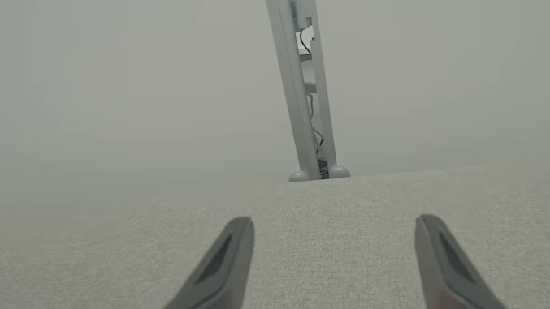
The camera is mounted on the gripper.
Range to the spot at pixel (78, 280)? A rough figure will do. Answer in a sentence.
Relative to the camera, the spot at pixel (78, 280) sits at a depth of 33 centimetres.
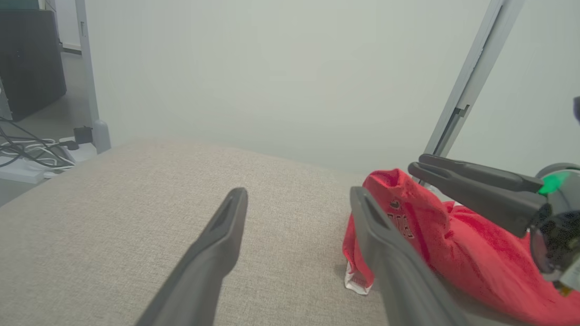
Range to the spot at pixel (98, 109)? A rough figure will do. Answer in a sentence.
Relative to the camera, the spot at pixel (98, 109) sits at a depth of 78 centimetres.
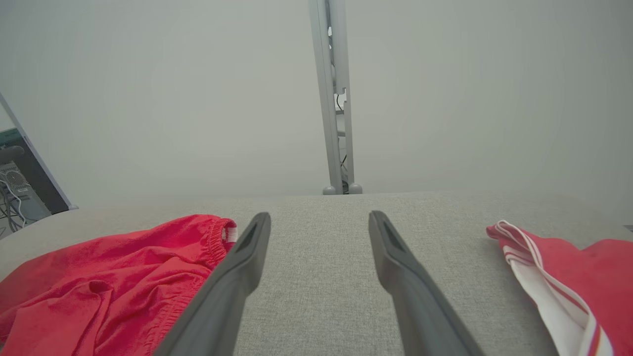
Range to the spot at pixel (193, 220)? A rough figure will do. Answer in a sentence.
Relative to the camera, the spot at pixel (193, 220) sits at a depth of 30 centimetres.
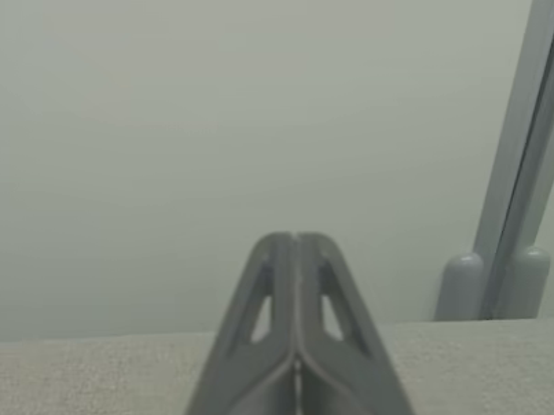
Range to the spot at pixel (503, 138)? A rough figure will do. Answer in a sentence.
Relative to the camera, the spot at pixel (503, 138) sits at a depth of 60 centimetres.
